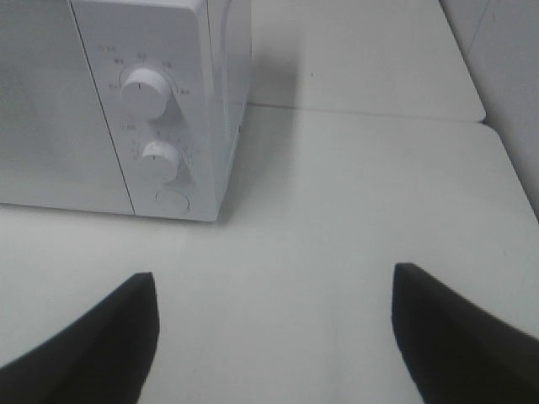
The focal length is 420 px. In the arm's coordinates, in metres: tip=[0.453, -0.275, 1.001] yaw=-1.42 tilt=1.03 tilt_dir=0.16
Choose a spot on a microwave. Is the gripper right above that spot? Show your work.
Microwave: pixel (124, 93)
Going straight down, the gripper lands: below the picture
Gap right in the picture ≈ -0.112 m
Gap up in the picture ≈ 0.216 m
Picture right, in the arm's axes = (cos(yaw), sin(yaw)) = (cos(-1.42), sin(-1.42)) = (0.150, -0.989)
Picture up, in the arm's axes = (-sin(yaw), cos(yaw)) = (0.989, 0.150)
Move = gap right · picture right + gap up · picture up = -0.112 · (0.150, -0.989) + 0.216 · (0.989, 0.150) = (0.197, 0.143) m
Goal = tip + move = (0.453, -0.275) + (0.197, 0.143) = (0.650, -0.132) m
Length of the move = √(0.197² + 0.143²) = 0.243 m
Lined up (within 0.02 m)? 0.243 ≥ 0.02, so no
